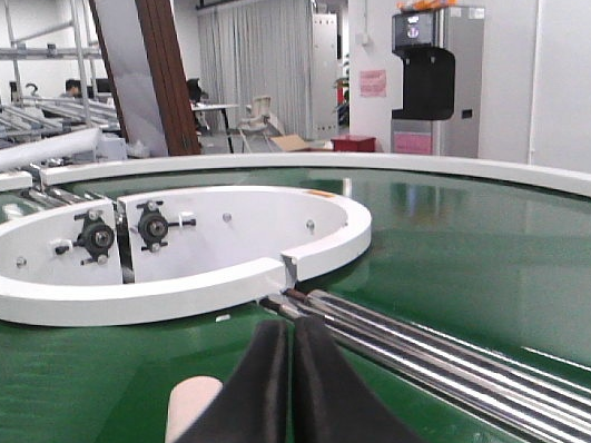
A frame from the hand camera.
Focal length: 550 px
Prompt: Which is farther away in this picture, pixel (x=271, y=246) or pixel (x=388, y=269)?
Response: Pixel (x=271, y=246).

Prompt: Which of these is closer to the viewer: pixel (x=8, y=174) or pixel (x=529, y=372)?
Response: Pixel (x=529, y=372).

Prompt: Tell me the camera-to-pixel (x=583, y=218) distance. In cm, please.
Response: 98.3 cm.

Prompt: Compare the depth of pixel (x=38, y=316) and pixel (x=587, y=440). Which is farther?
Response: Pixel (x=38, y=316).

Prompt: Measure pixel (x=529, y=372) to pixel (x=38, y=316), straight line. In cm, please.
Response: 50.7 cm.

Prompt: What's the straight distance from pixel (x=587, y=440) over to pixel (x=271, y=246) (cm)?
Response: 77.5 cm.

